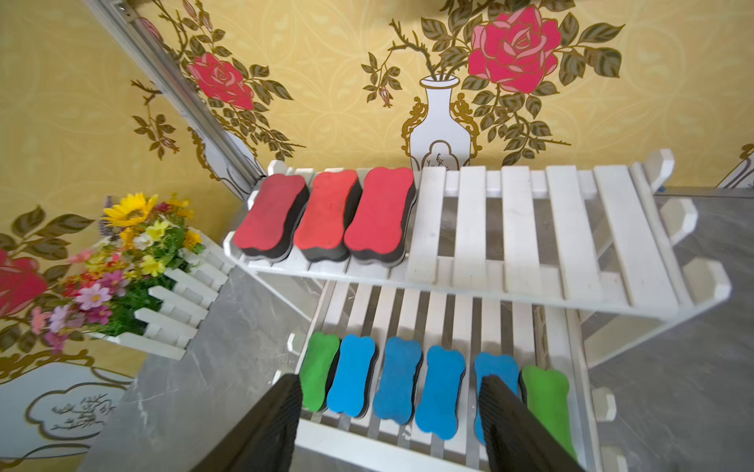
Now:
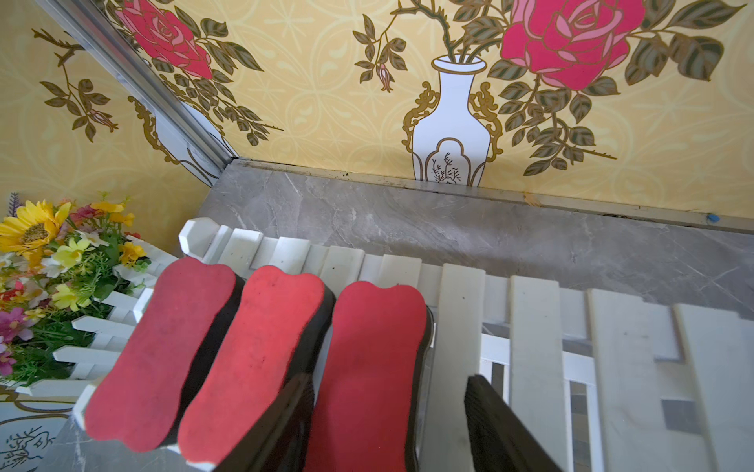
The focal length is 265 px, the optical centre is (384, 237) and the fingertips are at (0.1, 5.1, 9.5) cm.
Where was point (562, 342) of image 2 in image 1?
[486, 191]
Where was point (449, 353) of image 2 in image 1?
[425, 205]
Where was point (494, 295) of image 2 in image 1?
[451, 178]
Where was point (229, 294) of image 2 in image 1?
[302, 189]
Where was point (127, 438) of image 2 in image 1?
[258, 244]
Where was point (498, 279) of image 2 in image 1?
[454, 172]
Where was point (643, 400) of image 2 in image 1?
[523, 205]
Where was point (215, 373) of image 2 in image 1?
[307, 214]
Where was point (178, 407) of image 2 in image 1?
[283, 231]
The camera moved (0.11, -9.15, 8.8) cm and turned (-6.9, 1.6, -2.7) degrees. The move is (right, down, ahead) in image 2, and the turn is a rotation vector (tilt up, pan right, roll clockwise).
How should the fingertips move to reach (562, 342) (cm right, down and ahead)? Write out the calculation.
Match in image 1: (486, 191)
Lens distortion: small
With the camera's turn undone = (486, 191) rotated by (6.9, -1.6, 2.7) degrees = (483, 163)
Shift in y = 163 - 342 = -179 px
Pixels from centre = 163 - 237 = -74 px
Depth = (focal length · move down - pixels from centre · move ahead) / shift = (265 · (-9.15) - (-74) · 8.8) / (-179) = (-2424.75 - (-651.2)) / (-179) = -1773.55 / (-179) = 9.9 cm
Right of the camera ≈ 6.6 cm
Down from the camera ≈ 3.6 cm
Offset = (right, down, depth) - fingertips = (6.6, 3.6, 9.9) - (0.1, 5.1, 9.5) = (6.5, -1.5, 0.4) cm
Would closing now pinch that exact spot? no
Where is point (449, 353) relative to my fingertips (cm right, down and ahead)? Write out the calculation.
Match in image 1: (425, 205)
Lens distortion: small
With the camera's turn undone = (425, 205) rotated by (6.9, -1.6, 2.7) degrees = (420, 174)
Shift in y = 174 - 353 = -179 px
Pixels from centre = 174 - 237 = -63 px
Depth = (focal length · move down - pixels from centre · move ahead) / shift = (265 · (-9.15) - (-63) · 8.8) / (-179) = (-2424.75 - (-554.4)) / (-179) = -1870.35 / (-179) = 10.4 cm
Right of the camera ≈ 2.6 cm
Down from the camera ≈ 4.2 cm
Offset = (right, down, depth) - fingertips = (2.6, 4.2, 10.4) - (0.1, 5.1, 9.5) = (2.5, -0.9, 0.9) cm
Would closing now pinch that exact spot? maybe
